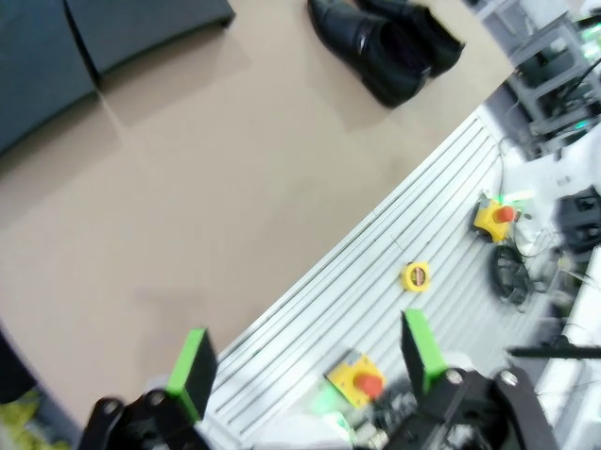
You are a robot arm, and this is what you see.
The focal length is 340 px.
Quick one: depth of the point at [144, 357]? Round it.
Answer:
Approximately 0.37 m.
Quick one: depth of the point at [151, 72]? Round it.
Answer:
Approximately 0.43 m.
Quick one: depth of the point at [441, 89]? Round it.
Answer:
Approximately 0.62 m.
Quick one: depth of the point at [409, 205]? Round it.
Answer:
Approximately 0.70 m.
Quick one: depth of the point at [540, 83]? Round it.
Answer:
Approximately 2.01 m.
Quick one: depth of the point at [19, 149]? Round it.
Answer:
Approximately 0.35 m.
